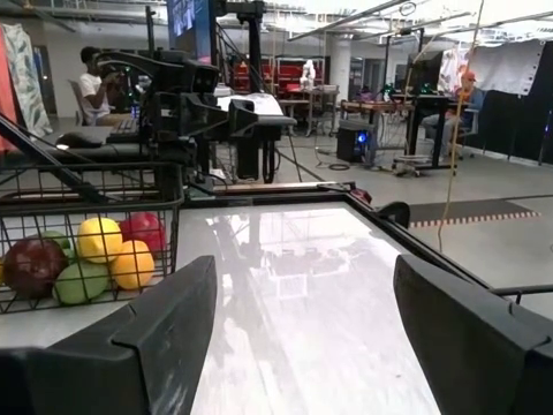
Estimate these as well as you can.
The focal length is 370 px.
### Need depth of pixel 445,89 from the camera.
4331 millimeters

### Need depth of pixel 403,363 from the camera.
338 millimeters

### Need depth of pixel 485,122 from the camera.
4938 millimeters

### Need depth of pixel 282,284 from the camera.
476 millimeters

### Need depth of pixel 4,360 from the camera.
35 millimeters

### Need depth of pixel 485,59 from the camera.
4768 millimeters

